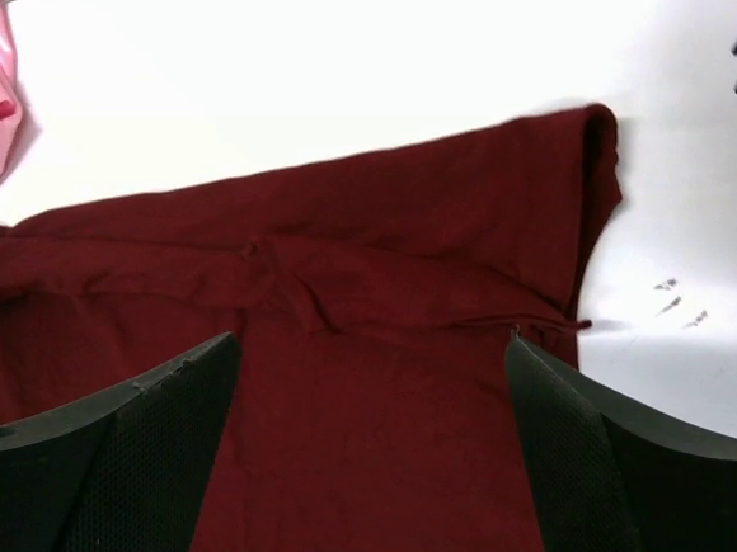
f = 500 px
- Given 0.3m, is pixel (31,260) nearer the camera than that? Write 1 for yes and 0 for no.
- 0
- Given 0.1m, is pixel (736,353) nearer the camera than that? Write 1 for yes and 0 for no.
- 0
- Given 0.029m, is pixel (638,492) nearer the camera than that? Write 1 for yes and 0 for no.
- 0
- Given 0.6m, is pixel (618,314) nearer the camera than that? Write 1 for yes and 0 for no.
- 1
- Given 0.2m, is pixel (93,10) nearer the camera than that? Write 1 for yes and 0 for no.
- 0
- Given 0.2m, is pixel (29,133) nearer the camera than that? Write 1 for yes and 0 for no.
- 0
